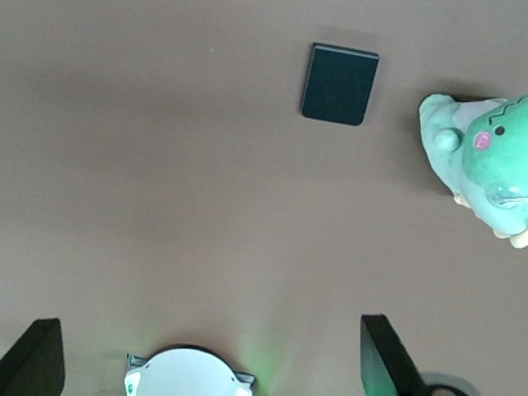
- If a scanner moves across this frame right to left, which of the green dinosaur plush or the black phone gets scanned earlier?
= the green dinosaur plush
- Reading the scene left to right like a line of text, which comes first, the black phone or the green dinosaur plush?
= the black phone
